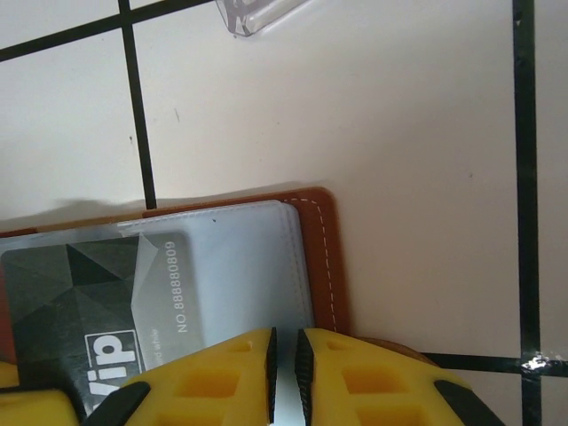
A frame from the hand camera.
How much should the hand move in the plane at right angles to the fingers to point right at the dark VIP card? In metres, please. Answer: Left: 0.06 m, up: 0.00 m.
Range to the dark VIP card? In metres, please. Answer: 0.10 m.
